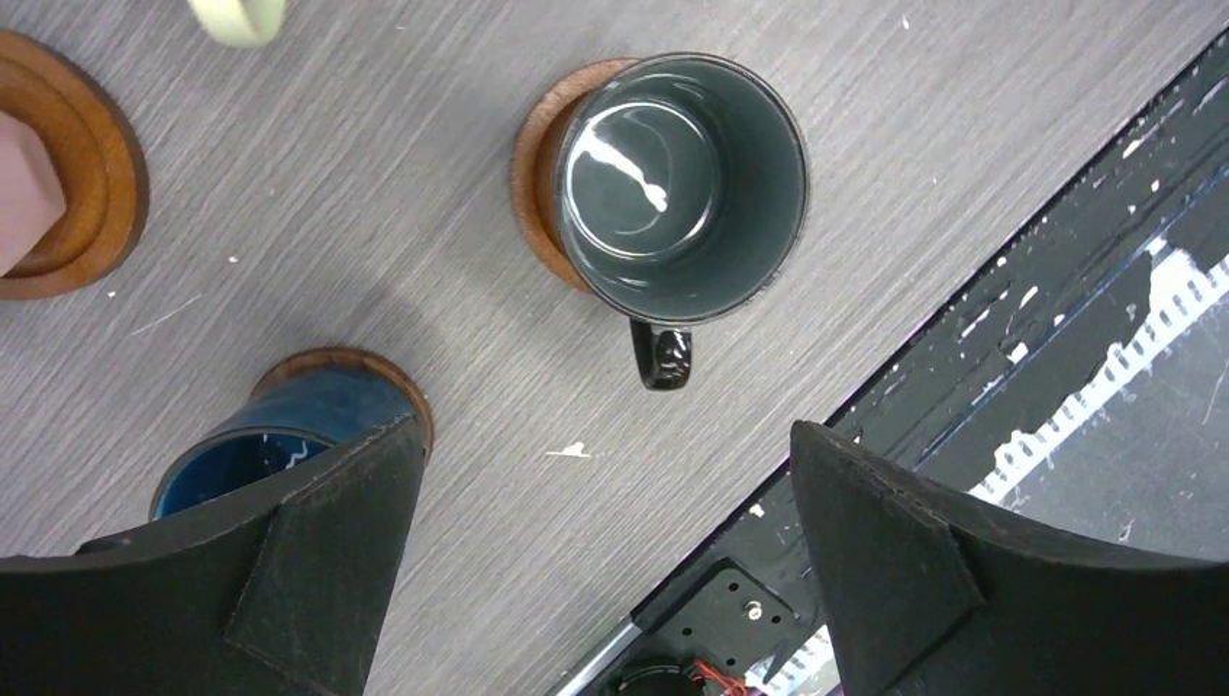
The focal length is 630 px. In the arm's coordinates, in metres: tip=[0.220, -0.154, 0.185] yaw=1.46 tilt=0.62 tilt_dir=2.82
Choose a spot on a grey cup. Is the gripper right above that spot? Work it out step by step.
Grey cup: pixel (681, 181)
Where the gripper would land: (557, 297)
Error right in the picture: about 0.059 m
Error up in the picture: about 0.056 m
Picture right, in the arm's axes = (cos(yaw), sin(yaw)) = (cos(1.46), sin(1.46)) = (0.111, 0.994)
Picture up, in the arm's axes = (-sin(yaw), cos(yaw)) = (-0.994, 0.111)
Move = error right * picture right + error up * picture up = 0.059 * (0.111, 0.994) + 0.056 * (-0.994, 0.111) = (-0.049, 0.065) m
New position = tip + move = (0.220, -0.154) + (-0.049, 0.065) = (0.171, -0.089) m
Distance to move = sqrt((-0.049)^2 + 0.065^2) = 0.081 m
Lined up (within 0.02 m)? 0.081 >= 0.02, so no
